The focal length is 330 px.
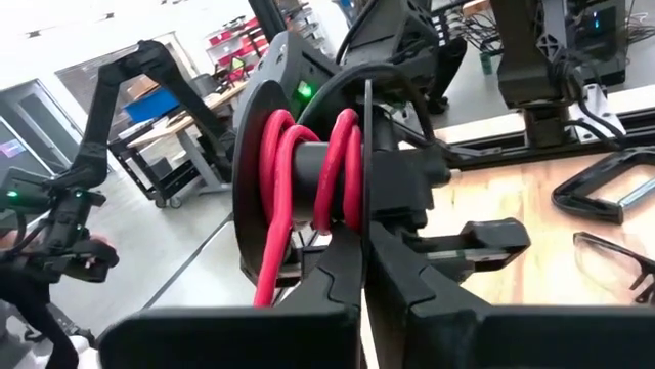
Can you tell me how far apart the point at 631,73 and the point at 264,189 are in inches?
111.02

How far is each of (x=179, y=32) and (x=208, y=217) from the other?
11.467 feet

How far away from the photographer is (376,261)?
0.080 metres

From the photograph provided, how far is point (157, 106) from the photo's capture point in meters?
3.195

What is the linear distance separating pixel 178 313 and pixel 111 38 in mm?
5730

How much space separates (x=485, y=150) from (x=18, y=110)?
540.0 cm

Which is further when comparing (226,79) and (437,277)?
(226,79)

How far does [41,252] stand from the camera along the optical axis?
45.8 centimetres

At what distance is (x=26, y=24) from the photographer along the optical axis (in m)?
4.047

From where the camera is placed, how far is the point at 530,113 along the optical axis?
48.3 centimetres

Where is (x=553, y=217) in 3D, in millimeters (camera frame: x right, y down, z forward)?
(281, 45, 407)

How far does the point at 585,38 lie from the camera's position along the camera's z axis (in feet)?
6.519

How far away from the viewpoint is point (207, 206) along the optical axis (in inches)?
123.13

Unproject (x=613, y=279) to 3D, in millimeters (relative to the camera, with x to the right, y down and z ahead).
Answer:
(277, 94, 316)

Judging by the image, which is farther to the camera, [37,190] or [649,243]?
[37,190]

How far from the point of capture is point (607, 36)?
6.365 feet

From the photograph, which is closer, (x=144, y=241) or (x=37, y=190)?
(x=37, y=190)

